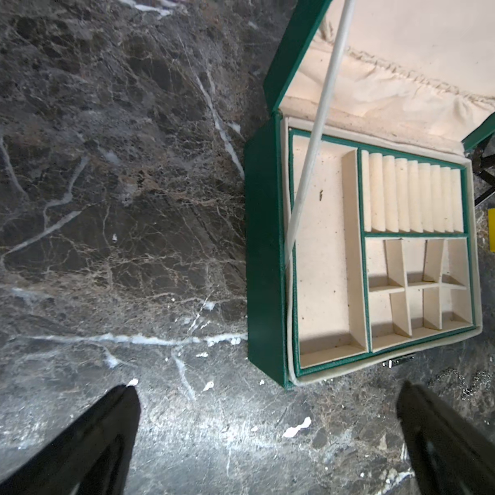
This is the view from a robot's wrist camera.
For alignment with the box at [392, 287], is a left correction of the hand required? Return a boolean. false
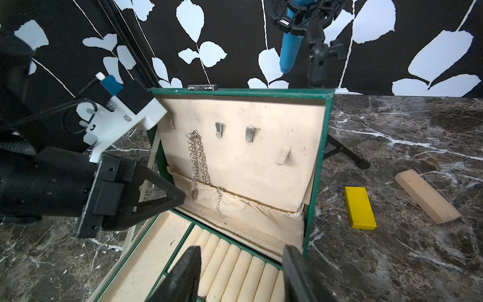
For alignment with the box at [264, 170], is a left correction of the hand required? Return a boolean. false
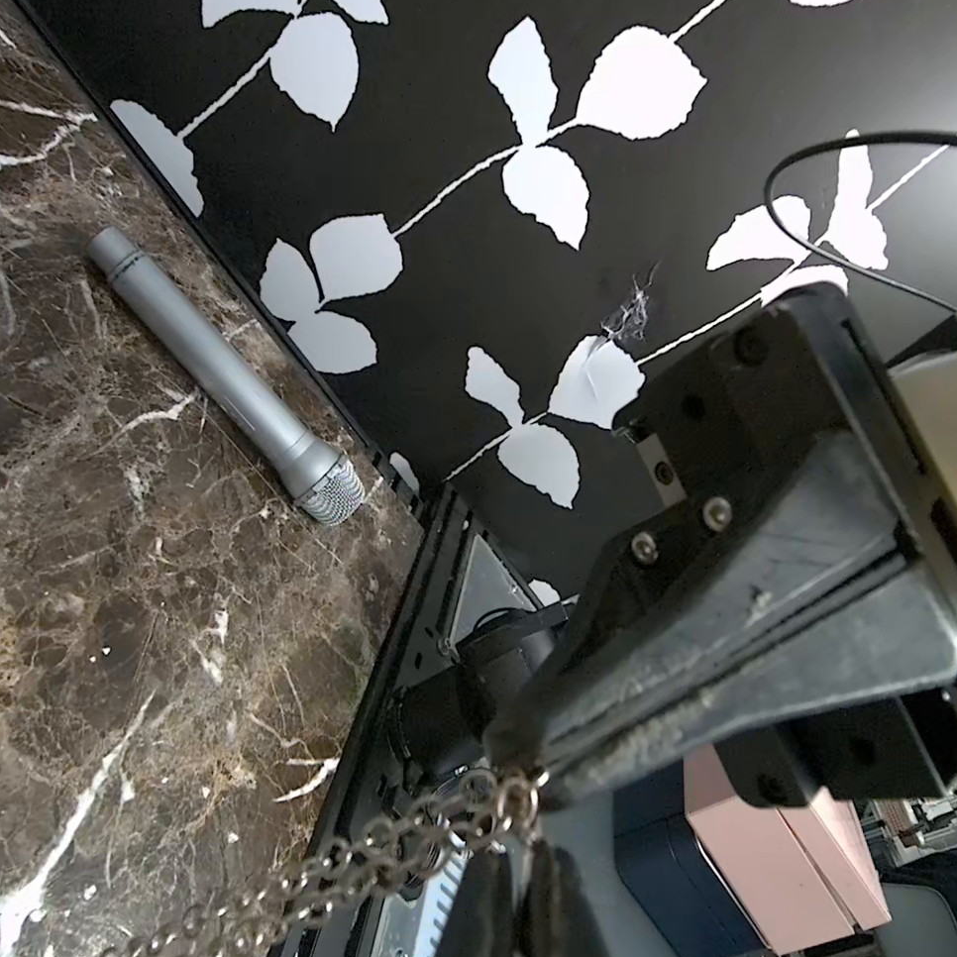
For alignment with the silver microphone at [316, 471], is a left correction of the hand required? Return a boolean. true
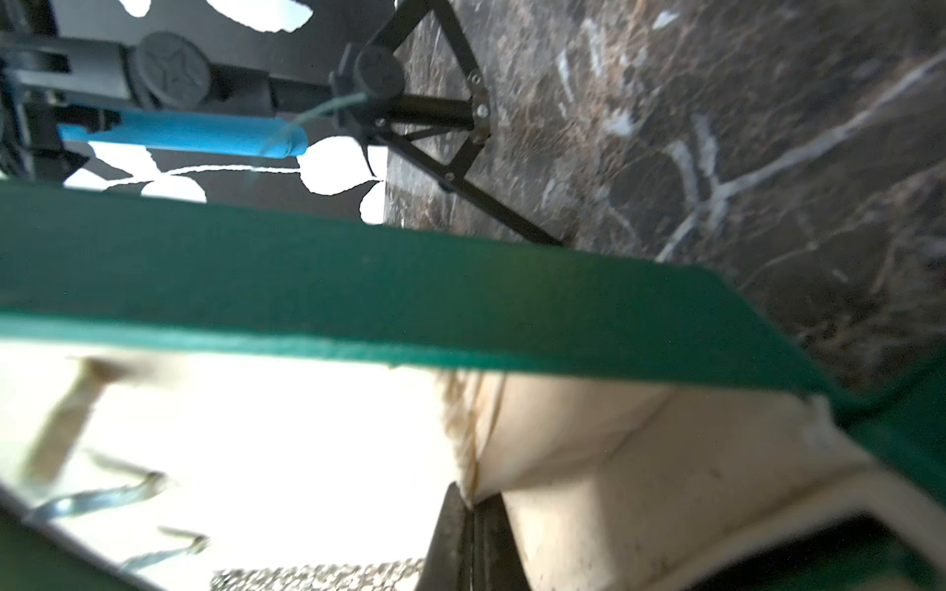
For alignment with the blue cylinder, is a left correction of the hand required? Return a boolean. true
